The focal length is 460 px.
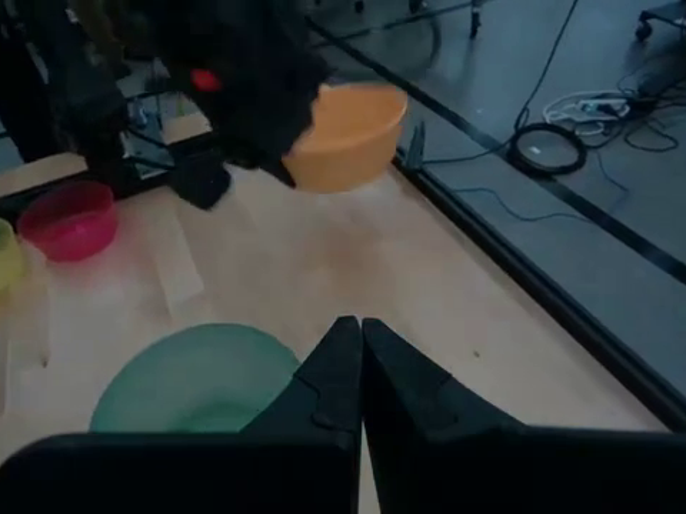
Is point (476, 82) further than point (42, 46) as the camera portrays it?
Yes

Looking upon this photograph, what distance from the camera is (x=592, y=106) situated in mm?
2137

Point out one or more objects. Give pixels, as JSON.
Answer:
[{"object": "orange bowl", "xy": [345, 134]}]

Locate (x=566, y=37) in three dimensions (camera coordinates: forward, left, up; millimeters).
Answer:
(2729, -1263, 1246)

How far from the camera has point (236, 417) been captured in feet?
1.28

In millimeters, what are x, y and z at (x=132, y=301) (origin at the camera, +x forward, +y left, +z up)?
(505, 238, -51)

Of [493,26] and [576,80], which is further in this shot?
[493,26]

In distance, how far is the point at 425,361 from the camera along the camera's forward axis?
0.08 meters

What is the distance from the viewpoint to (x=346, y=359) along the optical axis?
0.08 meters

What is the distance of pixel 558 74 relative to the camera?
2.42 metres

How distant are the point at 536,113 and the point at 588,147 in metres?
0.32

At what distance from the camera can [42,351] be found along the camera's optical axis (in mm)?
462

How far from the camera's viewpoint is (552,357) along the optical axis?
441 millimetres

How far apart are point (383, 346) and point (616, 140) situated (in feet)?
7.39

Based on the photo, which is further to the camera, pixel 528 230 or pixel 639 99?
pixel 639 99

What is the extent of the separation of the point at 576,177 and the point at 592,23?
1590mm

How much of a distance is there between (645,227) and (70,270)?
1730 mm

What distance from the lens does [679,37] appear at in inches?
100.20
